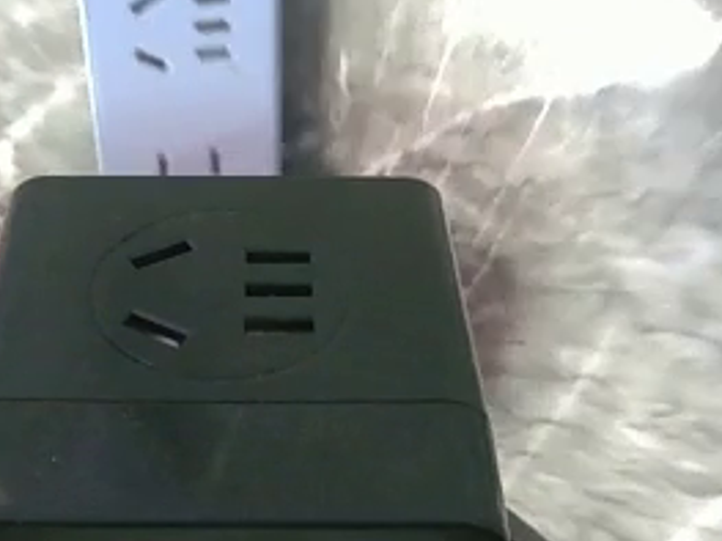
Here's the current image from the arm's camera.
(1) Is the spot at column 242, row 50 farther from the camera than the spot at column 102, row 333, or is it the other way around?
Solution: the spot at column 242, row 50
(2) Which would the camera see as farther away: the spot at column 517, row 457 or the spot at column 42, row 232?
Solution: the spot at column 517, row 457
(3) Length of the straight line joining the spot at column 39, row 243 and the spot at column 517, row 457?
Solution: 17.4 cm
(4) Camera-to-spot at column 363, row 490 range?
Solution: 10.5 cm
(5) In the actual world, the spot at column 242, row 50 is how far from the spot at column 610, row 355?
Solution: 10.7 cm
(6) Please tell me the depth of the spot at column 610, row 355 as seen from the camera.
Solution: 24.3 cm
